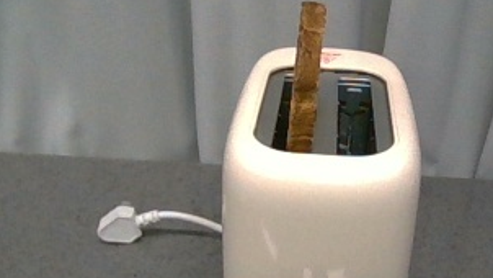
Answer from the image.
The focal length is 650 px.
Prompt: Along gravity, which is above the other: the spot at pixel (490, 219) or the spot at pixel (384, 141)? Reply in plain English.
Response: The spot at pixel (384, 141) is higher.

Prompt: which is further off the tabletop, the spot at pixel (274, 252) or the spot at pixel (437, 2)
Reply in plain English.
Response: It's the spot at pixel (437, 2).

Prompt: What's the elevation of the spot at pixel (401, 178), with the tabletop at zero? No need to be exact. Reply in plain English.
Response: Its height is 15 cm.

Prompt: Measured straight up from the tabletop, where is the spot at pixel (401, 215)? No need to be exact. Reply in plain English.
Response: Its height is 13 cm.

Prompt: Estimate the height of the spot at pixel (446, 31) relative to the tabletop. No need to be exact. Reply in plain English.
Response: It's 17 cm up.

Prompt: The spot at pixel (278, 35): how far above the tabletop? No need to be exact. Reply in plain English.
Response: It's 15 cm up.

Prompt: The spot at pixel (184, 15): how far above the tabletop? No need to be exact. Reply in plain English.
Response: It's 16 cm up.

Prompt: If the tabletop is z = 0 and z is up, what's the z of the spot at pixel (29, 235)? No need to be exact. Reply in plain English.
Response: Its height is 0 cm.

